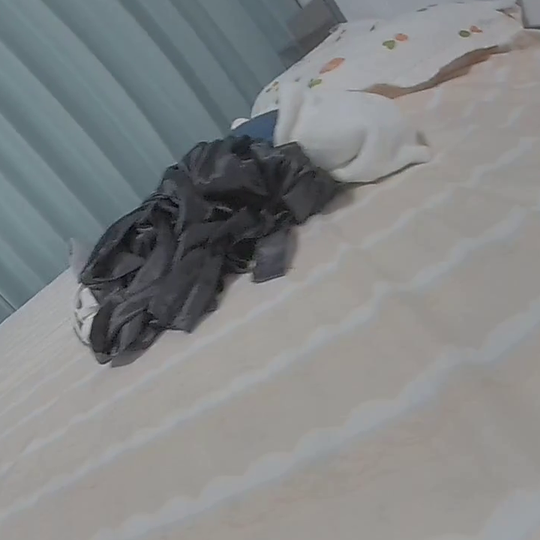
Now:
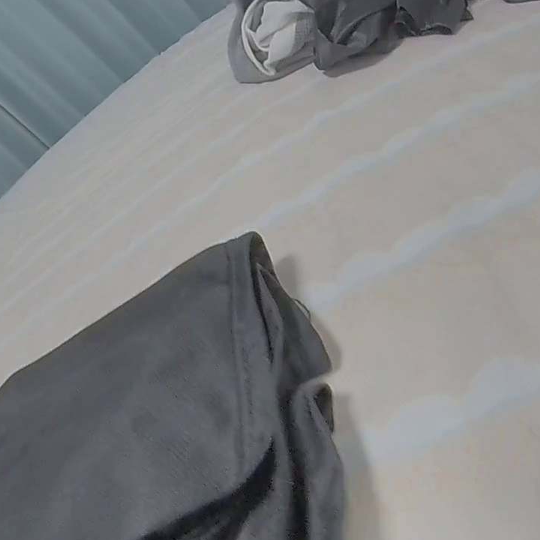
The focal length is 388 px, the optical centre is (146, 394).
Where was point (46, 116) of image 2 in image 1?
[13, 281]
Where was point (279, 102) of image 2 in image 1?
[76, 384]
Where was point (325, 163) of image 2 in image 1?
[50, 473]
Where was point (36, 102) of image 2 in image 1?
[5, 268]
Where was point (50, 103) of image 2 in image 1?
[17, 270]
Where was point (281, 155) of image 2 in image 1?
[44, 450]
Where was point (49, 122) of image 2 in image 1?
[15, 286]
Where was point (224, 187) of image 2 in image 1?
[16, 465]
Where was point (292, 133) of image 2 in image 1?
[60, 428]
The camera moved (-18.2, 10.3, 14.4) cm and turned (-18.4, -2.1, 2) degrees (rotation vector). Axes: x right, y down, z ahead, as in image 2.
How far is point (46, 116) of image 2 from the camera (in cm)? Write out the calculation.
In image 1: (13, 281)
Lens distortion: too large to triangulate
Depth by eye ≈ 134.5 cm
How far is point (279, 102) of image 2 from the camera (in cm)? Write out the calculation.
In image 1: (76, 384)
Lens distortion: too large to triangulate
Depth by eye ≈ 27.8 cm
